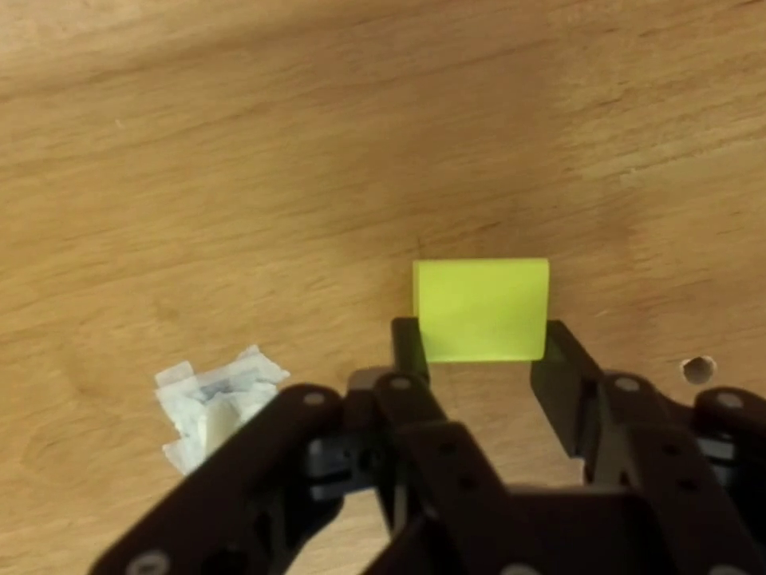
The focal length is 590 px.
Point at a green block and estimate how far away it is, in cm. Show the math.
Location: (480, 296)
Edge pixels: (415, 312), (546, 309)
Apparent size = sqrt((546 - 415)^2 + (312 - 309)^2) = 131 px
True size: about 3.6 cm
Distance = focal length * true size / apparent size = 590 * 3.6 / 131 = 16.2 cm
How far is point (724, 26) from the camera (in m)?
0.17
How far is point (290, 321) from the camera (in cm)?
18.7
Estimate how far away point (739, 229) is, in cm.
18.2
